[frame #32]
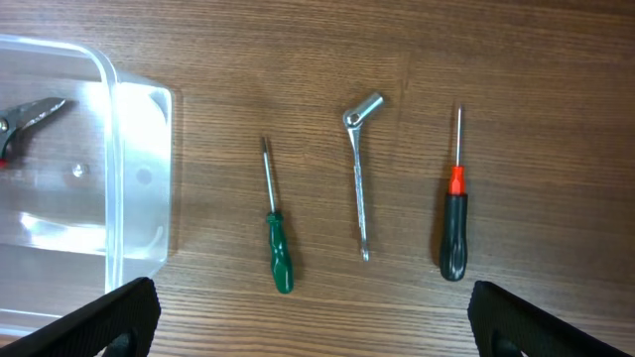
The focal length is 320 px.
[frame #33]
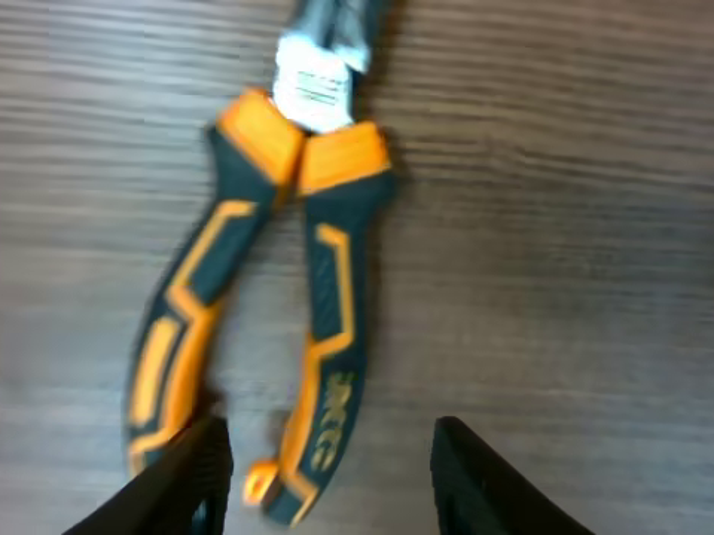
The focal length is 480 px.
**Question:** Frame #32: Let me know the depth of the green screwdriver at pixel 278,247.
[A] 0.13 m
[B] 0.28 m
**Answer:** [B] 0.28 m

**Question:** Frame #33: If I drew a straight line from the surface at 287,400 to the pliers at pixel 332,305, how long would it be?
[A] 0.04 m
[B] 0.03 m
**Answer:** [A] 0.04 m

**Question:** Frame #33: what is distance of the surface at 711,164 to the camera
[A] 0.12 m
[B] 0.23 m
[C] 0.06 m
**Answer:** [A] 0.12 m

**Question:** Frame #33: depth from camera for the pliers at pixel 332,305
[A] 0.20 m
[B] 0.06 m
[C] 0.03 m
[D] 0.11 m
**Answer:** [D] 0.11 m

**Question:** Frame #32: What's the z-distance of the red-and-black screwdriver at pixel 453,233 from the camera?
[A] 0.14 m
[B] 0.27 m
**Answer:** [B] 0.27 m

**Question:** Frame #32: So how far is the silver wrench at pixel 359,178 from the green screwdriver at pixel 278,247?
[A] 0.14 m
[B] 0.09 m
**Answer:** [B] 0.09 m

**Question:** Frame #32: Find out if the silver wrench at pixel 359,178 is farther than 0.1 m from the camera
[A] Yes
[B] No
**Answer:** [A] Yes

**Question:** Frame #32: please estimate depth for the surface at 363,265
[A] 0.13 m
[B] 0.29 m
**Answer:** [B] 0.29 m

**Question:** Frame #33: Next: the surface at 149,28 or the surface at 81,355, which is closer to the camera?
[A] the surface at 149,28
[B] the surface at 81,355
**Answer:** [A] the surface at 149,28

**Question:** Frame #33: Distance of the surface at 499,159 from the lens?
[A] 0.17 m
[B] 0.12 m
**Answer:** [B] 0.12 m

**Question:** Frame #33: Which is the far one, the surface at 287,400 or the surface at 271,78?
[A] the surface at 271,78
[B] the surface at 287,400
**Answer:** [B] the surface at 287,400

